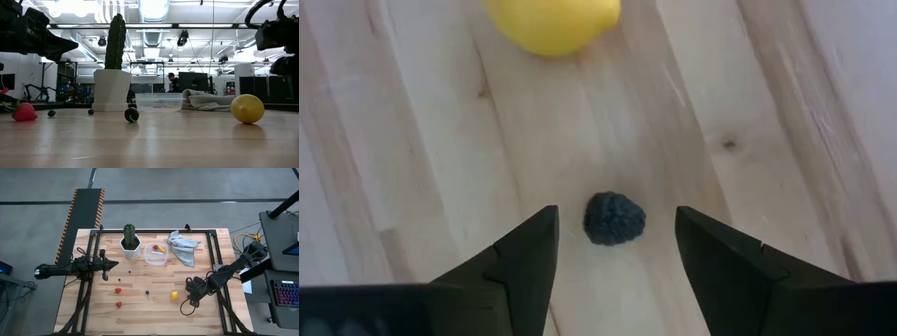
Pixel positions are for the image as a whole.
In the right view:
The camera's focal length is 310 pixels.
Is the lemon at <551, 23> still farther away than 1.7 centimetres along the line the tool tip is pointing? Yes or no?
yes

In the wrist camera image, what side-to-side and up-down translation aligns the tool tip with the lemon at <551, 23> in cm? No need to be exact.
About 3 centimetres to the left and 7 centimetres up.

